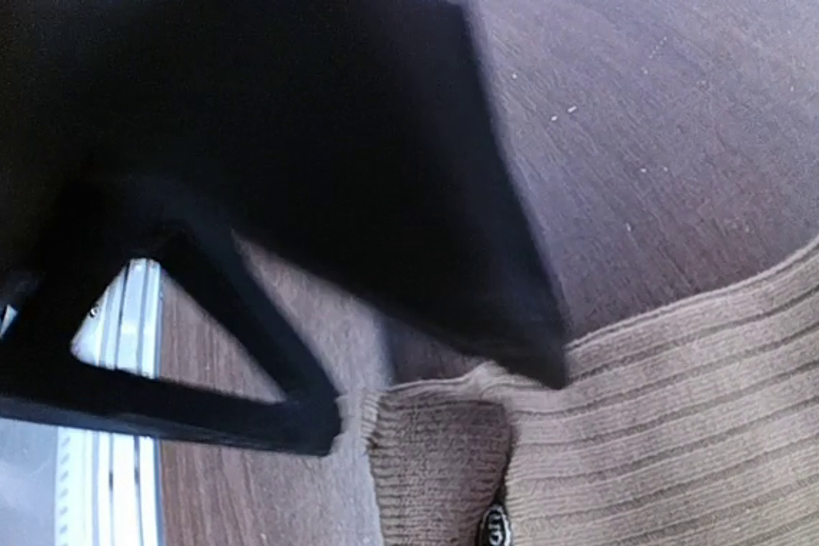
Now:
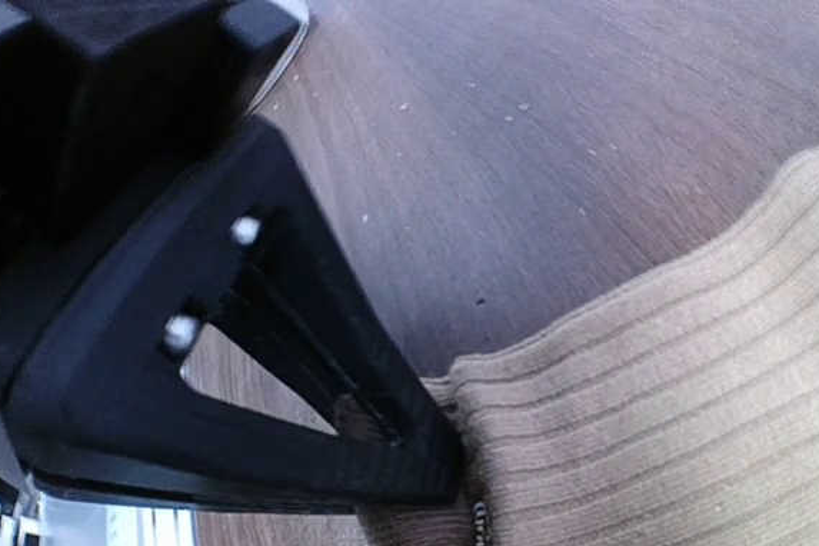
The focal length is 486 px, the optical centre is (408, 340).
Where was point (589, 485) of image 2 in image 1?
[614, 497]
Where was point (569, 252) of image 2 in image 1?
[612, 265]
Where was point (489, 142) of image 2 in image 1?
[531, 138]
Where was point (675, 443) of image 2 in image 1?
[701, 465]
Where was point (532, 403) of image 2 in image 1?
[562, 412]
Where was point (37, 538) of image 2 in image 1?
out of view
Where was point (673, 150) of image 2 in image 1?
[724, 184]
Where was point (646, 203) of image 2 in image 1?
[694, 231]
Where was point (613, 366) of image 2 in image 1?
[653, 386]
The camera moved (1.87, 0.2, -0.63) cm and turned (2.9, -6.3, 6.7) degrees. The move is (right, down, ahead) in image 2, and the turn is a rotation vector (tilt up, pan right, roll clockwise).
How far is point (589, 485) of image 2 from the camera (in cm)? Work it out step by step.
In image 1: (614, 497)
Lens distortion: too large to triangulate
Depth by eye ≈ 8.1 cm
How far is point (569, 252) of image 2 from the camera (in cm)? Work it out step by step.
In image 1: (612, 265)
Lens distortion: too large to triangulate
Depth by eye ≈ 10.3 cm
